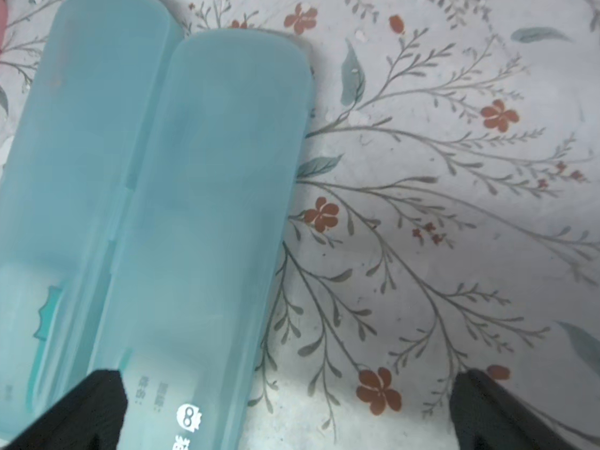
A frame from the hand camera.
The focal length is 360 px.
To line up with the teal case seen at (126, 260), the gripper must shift left.
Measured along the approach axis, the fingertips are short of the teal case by 7.8 centimetres.
